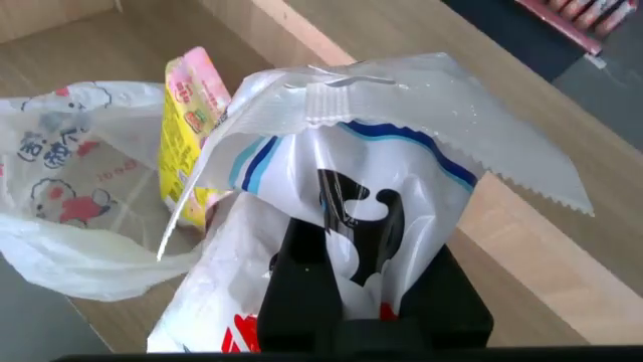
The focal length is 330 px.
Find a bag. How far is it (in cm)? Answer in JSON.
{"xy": [85, 215], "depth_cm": 43.0}
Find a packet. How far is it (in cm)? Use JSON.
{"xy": [197, 97], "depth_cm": 36.0}
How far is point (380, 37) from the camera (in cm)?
34.3
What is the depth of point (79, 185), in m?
0.444
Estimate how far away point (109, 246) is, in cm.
34.3
